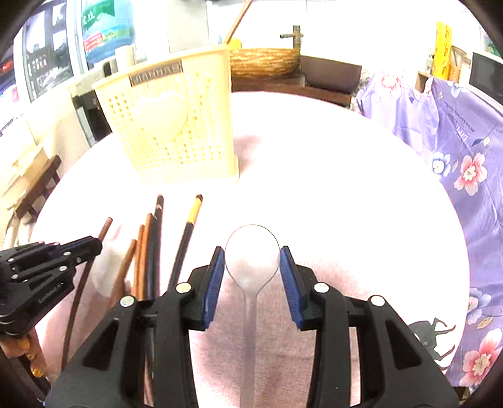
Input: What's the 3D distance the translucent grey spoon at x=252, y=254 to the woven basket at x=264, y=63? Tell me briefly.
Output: I get 0.753 m.
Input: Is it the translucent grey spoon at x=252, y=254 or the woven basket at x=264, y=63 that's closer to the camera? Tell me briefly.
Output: Looks like the translucent grey spoon.
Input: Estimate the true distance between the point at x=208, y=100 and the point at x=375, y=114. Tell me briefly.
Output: Roughly 0.633 m.
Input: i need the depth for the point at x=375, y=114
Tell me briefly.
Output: Somewhere near 0.522 m.
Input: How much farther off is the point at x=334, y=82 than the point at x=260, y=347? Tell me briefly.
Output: Around 0.426 m deeper.
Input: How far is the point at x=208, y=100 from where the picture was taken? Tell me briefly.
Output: I'd say 0.154 m.
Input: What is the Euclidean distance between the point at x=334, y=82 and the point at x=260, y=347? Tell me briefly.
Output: 0.729 m or so.
